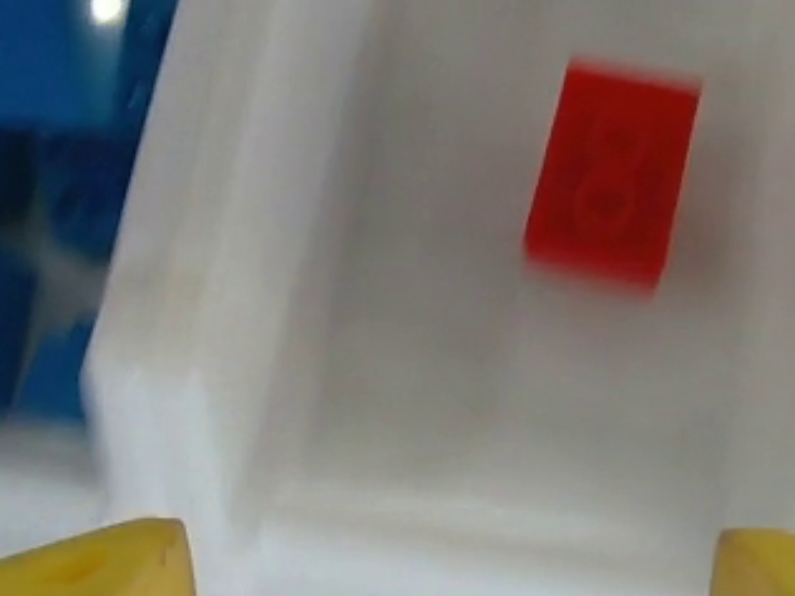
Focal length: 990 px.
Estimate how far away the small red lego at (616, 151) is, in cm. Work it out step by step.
Physical size ≈ 4.8 cm
Edges: (589, 276), (633, 74)
Size in pixels = sqrt((633 - 589)^2 + (276 - 74)^2) = 207 px
Distance = focal length * physical size / size in pixels = 990 * 4.8 / 207 = 23.0 cm
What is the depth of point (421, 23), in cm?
27.0
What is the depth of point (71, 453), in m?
0.213
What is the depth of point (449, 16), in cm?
27.0
